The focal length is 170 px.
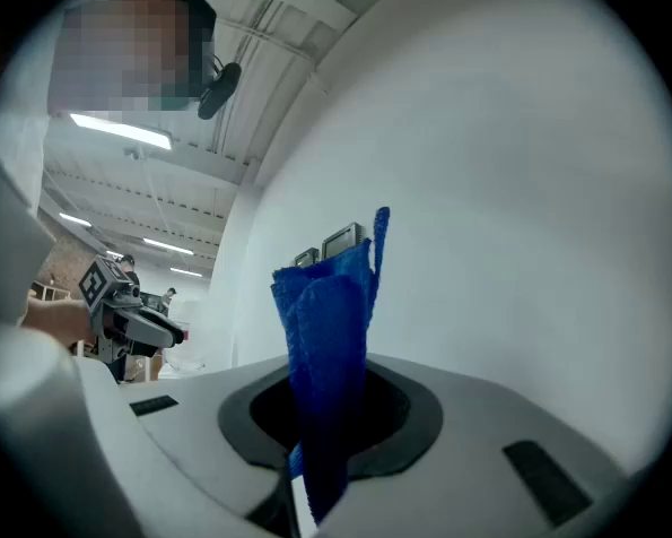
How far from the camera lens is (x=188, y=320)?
911 millimetres

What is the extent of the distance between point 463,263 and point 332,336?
0.13 metres

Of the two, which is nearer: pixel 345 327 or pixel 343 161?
pixel 345 327

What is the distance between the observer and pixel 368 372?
0.08 metres

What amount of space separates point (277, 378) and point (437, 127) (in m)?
0.31

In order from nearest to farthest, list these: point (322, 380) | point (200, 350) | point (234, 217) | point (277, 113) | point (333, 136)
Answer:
point (322, 380), point (333, 136), point (200, 350), point (277, 113), point (234, 217)

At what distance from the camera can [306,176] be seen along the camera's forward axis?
557 mm

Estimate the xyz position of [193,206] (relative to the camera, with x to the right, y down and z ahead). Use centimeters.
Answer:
(-291.3, -127.6, 279.0)

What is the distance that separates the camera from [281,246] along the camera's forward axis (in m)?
0.59

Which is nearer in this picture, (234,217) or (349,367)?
(349,367)

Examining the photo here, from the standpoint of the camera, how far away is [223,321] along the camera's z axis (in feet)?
4.65

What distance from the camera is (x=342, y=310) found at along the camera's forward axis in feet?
0.27

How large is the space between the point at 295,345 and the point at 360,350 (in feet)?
0.10

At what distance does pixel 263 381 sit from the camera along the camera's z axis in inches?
2.54

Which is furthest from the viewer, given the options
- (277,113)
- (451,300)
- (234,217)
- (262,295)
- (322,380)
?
(234,217)

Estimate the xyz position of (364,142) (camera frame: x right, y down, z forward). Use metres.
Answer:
(0.059, -0.267, 0.310)

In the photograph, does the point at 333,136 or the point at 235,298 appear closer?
the point at 333,136

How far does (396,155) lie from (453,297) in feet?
0.73

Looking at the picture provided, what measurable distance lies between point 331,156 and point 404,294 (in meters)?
0.44

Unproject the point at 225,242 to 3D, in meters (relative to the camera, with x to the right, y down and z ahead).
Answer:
(-1.136, -0.271, 1.569)

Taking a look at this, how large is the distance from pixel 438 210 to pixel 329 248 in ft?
0.63

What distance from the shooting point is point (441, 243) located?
0.491 ft

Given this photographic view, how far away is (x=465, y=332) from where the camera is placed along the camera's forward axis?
4.42 inches
